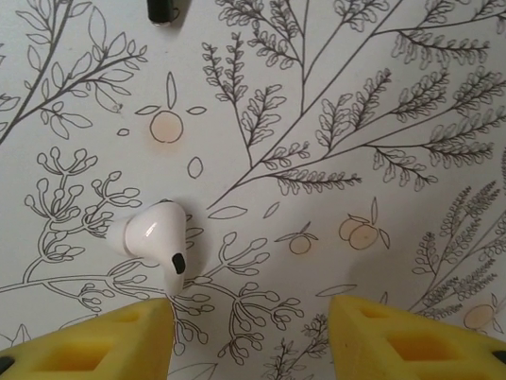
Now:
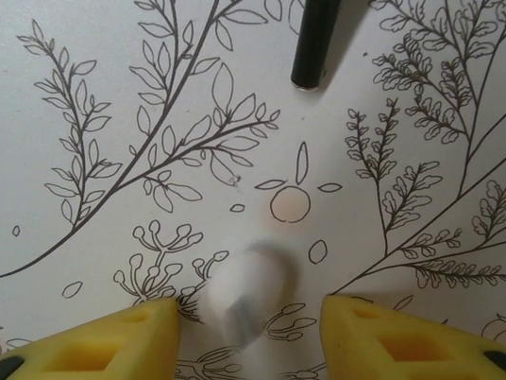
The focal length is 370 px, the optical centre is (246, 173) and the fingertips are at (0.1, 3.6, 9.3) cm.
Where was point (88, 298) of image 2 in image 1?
[4, 222]
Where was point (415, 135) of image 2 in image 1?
[259, 63]
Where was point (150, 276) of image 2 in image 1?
[57, 198]
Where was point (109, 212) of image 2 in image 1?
[13, 141]
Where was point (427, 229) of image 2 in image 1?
[281, 143]
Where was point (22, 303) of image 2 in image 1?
out of view
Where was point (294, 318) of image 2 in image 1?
[185, 229]
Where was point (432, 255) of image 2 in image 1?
[289, 166]
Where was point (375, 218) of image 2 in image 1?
[237, 136]
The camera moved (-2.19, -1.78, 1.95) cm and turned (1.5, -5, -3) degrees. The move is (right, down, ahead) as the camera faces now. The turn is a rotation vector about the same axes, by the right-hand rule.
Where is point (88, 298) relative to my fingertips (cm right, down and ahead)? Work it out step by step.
Match in image 1: (4, 222)
Lens distortion: small
Without the rotation = (4, 222) rotated by (-1.5, 5, 3) degrees = (45, 218)
Shift in y = 218 - 298 = -80 px
Pixels from centre = 218 - 173 = 45 px
Depth = (focal length × move down - pixels from centre × move ahead) / shift = (370 × (-1.78) - 45 × 1.95) / (-80) = (-658.6 - 87.75) / (-80) = -746.35 / (-80) = 9.3 cm
Right of the camera = (x - centre x) × depth / focal length = (88 - 246) × 9.3 / 370 = -4.0 cm
Down from the camera = (y - centre y) × depth / focal length = (298 - 173) × 9.3 / 370 = 3.1 cm
From the fingertips = (right, down, depth) - fingertips = (-4.0, 3.1, 9.3) - (0.1, 3.6, 9.3) = (-4.1, -0.5, 0.0) cm
Between the fingers? maybe
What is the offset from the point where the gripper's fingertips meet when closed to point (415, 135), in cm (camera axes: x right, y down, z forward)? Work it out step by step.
Match in image 1: (259, 63)
Lens distortion: small
Without the rotation = (259, 63) rotated by (-1.5, 5, 3) degrees = (297, 74)
Shift in x = 297 - 415 = -118 px
Pixels from centre = 297 - 246 = 51 px
Depth = (focal length × move right - pixels from centre × move ahead) / shift = (370 × (-2.19) - 51 × 1.95) / (-118) = (-810.3 - 99.45) / (-118) = -909.75 / (-118) = 7.7 cm
Right of the camera = (x - centre x) × depth / focal length = (415 - 246) × 7.7 / 370 = 3.5 cm
Down from the camera = (y - centre y) × depth / focal length = (135 - 173) × 7.7 / 370 = -0.8 cm
From the fingertips = (right, down, depth) - fingertips = (3.5, -0.8, 7.7) - (0.1, 3.6, 9.3) = (3.4, -4.4, -1.6) cm
Between the fingers? no
